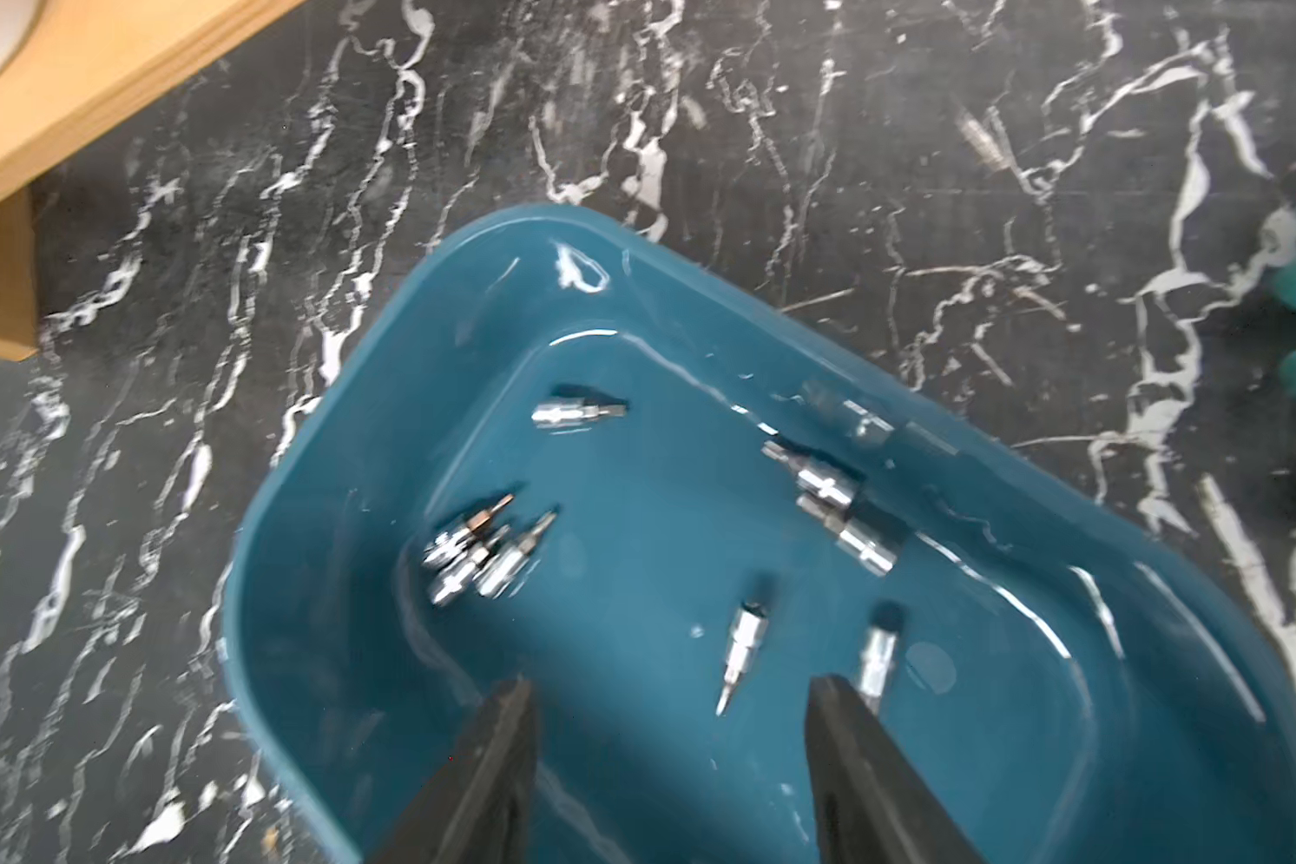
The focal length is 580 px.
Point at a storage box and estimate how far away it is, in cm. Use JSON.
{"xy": [297, 657], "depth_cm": 17.6}
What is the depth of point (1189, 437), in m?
0.18
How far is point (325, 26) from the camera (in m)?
0.33
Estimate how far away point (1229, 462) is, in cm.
17.7
